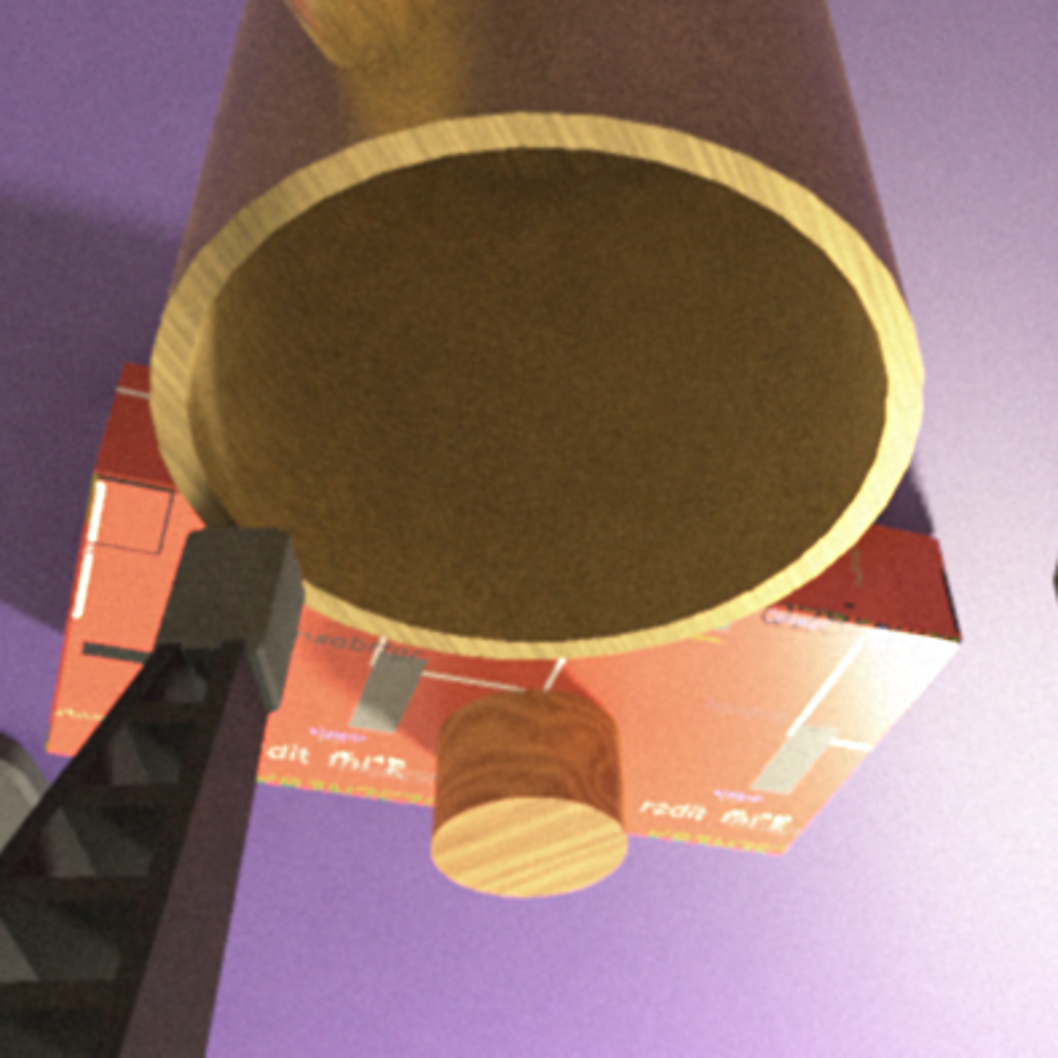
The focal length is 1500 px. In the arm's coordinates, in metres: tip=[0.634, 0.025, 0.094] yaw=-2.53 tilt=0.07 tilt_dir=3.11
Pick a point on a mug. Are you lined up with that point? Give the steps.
Mug: at (531, 304)
Where the gripper would land: (635, 65)
Error right in the picture ≈ -0.015 m
Error up in the picture ≈ -0.019 m
Picture right, in the arm's axes = (cos(yaw), sin(yaw)) = (cos(-2.53), sin(-2.53)) = (-0.819, -0.574)
Picture up, in the arm's axes = (-sin(yaw), cos(yaw)) = (0.574, -0.819)
Move = error right * picture right + error up * picture up = -0.015 * (-0.819, -0.574) + (-0.019) * (0.574, -0.819) = (0.001, 0.024) m
New position = tip + move = (0.634, 0.025) + (0.001, 0.024) = (0.635, 0.049) m
Length of the move = sqrt(0.001^2 + 0.024^2) = 0.024 m
Lined up (within 0.02 m)? 0.024 >= 0.02, so no
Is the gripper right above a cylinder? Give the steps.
Cylinder: at (529, 794)
Where the gripper would land: (635, 65)
Error right in the picture ≈ -0.024 m
Error up in the picture ≈ -0.114 m
Picture right, in the arm's axes = (cos(yaw), sin(yaw)) = (cos(-2.53), sin(-2.53)) = (-0.819, -0.574)
Picture up, in the arm's axes = (-sin(yaw), cos(yaw)) = (0.574, -0.819)
Move = error right * picture right + error up * picture up = -0.024 * (-0.819, -0.574) + (-0.114) * (0.574, -0.819) = (-0.046, 0.107) m
New position = tip + move = (0.634, 0.025) + (-0.046, 0.107) = (0.588, 0.132) m
Length of the move = sqrt((-0.046)^2 + 0.107^2) = 0.116 m
Lined up (within 0.02 m)? 0.116 >= 0.02, so no
